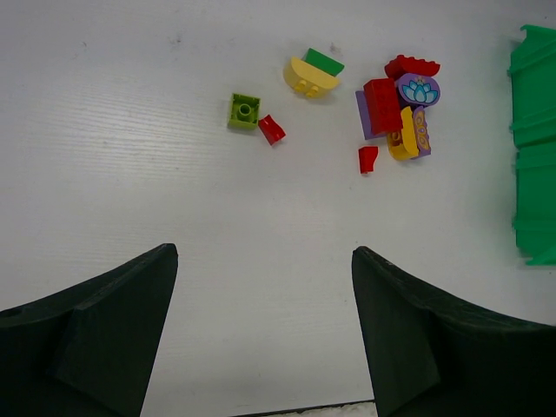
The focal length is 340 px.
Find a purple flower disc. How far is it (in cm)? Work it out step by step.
Location: (419, 89)
Opposite edges: (416, 105), (419, 74)
Span in pixels = √((419 − 416)² + (105 − 74)²) = 31 px
Real span ≈ 4.1 cm
Distance = focal length × real span / span in pixels = 340 × 4.1 / 31 = 45.0 cm
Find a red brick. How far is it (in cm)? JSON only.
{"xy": [382, 106], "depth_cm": 40.0}
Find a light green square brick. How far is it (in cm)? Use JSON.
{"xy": [244, 110], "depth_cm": 37.8}
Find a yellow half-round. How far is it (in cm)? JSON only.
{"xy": [306, 80], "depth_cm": 38.3}
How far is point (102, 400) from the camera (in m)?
0.087
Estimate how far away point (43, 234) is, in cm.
32.7
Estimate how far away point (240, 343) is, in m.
0.373
